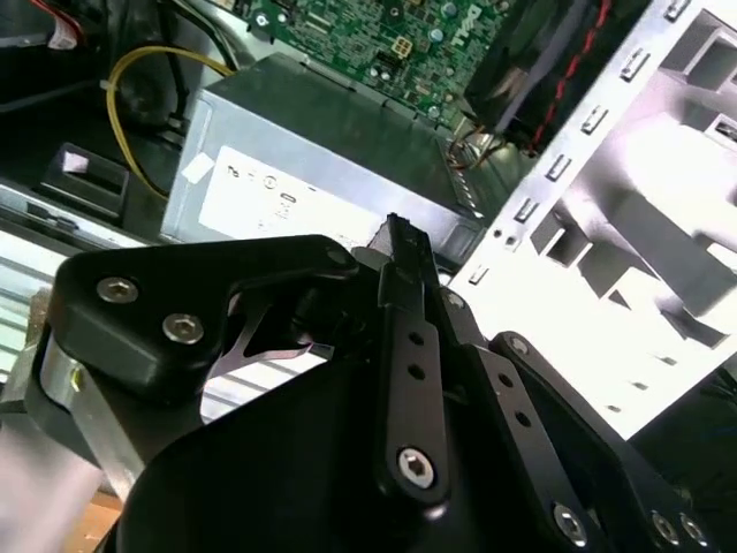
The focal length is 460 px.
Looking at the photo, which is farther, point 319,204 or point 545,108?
point 319,204

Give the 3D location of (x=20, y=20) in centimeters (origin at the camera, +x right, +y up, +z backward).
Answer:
(-19.2, 14.0, -25.1)

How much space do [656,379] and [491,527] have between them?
501mm

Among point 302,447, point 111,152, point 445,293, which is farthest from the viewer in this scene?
point 111,152

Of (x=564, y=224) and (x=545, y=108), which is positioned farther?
(x=564, y=224)

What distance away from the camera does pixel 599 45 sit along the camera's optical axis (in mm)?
170

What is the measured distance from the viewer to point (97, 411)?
73mm

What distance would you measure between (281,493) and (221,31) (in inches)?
13.07

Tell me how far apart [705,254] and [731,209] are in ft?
0.431

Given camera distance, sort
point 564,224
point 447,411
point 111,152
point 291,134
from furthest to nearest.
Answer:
1. point 564,224
2. point 111,152
3. point 291,134
4. point 447,411

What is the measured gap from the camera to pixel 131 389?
0.239 ft

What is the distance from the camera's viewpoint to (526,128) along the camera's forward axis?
0.192 metres

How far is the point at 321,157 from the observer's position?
0.204m

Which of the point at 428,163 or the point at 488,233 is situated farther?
the point at 428,163

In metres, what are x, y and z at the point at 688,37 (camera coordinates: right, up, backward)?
(0.205, 0.150, -0.288)

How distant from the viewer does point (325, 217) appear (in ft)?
0.719

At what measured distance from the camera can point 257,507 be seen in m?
0.059

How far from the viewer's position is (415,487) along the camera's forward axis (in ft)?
0.204

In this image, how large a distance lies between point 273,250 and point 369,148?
0.142 meters

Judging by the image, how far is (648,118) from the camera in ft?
1.089

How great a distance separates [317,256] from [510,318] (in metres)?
0.362

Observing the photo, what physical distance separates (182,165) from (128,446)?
167mm

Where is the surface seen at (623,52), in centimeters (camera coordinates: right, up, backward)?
(9.3, 8.0, -16.3)
